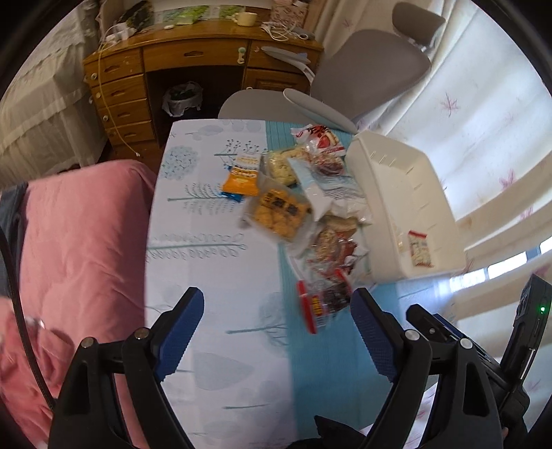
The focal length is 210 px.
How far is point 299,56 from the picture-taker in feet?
2.309

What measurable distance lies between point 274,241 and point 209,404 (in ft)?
0.901

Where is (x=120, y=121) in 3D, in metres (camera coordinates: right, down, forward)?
(-0.856, -0.629, 0.828)

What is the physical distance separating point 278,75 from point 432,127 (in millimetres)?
758

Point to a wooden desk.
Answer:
(193, 59)

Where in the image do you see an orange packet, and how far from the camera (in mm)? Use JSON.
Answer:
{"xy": [241, 176], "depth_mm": 315}

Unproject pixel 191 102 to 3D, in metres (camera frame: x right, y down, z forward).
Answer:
(-0.521, -0.827, 1.078)

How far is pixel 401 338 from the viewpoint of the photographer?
0.067 metres

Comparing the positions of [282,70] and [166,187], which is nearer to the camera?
[166,187]

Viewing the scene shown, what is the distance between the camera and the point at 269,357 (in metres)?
0.267

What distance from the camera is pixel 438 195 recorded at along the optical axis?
40.1 cm

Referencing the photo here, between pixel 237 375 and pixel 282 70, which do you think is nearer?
pixel 237 375

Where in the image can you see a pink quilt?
(79, 242)

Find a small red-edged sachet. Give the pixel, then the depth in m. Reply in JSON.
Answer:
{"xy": [419, 249], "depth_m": 0.384}

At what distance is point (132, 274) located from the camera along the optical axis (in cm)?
44.4

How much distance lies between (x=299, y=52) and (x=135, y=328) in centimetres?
119.4

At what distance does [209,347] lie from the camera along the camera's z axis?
255 millimetres

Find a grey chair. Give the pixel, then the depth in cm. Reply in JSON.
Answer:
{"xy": [373, 66], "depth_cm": 48.0}

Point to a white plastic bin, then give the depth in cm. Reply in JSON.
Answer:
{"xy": [397, 193], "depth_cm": 45.5}

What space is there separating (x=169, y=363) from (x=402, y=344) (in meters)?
0.094

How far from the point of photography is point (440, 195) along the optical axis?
1.303ft

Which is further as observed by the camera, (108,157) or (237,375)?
(108,157)

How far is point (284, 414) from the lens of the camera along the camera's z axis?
23.2 cm
